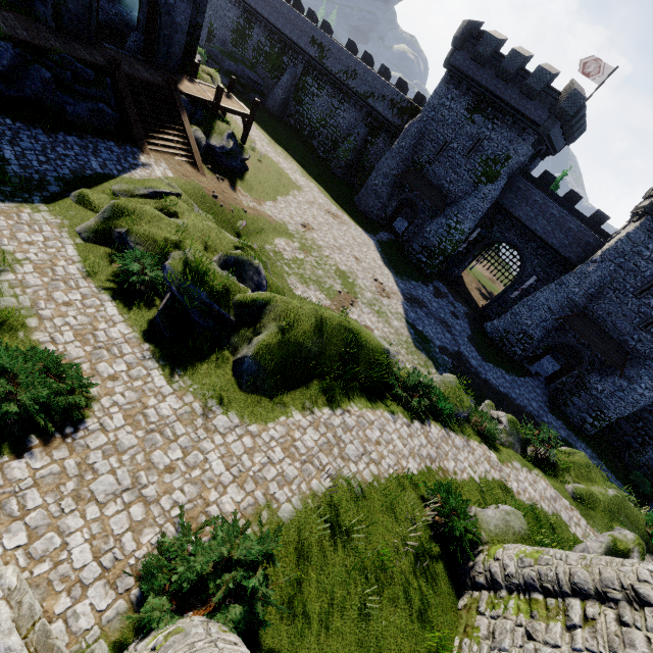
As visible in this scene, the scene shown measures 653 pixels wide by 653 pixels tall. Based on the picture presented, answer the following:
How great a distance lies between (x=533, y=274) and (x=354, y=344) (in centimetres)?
2678

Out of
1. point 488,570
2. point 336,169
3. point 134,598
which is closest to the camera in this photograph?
point 134,598

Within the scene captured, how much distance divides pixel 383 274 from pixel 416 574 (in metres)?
21.3

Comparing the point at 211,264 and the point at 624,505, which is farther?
the point at 624,505

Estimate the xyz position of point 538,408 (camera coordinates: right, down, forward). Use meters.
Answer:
(16.76, 6.50, 25.84)

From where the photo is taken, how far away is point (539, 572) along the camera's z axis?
7.82 m

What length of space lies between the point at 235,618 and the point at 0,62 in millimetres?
20530

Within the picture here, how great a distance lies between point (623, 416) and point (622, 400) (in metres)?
4.19

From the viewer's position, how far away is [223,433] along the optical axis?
8469 millimetres

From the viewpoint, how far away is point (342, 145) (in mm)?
38094

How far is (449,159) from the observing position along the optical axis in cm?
3011

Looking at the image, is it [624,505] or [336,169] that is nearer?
[624,505]

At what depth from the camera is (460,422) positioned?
1537 cm

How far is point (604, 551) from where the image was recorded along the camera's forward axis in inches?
355

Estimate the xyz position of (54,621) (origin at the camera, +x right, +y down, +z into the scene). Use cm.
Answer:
(-414, 450, 497)

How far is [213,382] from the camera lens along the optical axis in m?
9.38

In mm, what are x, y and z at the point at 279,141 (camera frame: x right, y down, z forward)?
(-5277, -20596, 36312)

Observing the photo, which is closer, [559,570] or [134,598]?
[134,598]

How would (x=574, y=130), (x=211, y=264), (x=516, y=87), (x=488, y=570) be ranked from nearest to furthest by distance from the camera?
1. (x=488, y=570)
2. (x=211, y=264)
3. (x=516, y=87)
4. (x=574, y=130)

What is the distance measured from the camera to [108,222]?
11414 mm

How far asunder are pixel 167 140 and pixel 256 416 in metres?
17.6

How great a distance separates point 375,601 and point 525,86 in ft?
109

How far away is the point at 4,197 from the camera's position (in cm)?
1073
